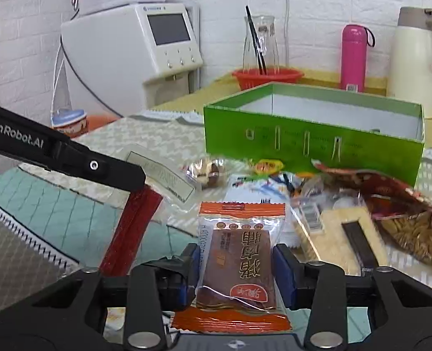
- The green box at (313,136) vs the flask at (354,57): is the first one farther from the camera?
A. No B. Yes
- A
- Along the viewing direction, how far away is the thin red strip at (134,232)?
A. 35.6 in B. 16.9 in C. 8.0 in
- C
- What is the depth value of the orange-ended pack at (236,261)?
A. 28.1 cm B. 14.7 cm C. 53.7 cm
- B
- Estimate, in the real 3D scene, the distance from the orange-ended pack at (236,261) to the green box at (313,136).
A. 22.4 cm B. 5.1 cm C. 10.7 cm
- A
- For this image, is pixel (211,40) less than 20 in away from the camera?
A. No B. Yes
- A
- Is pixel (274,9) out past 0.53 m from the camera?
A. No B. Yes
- B
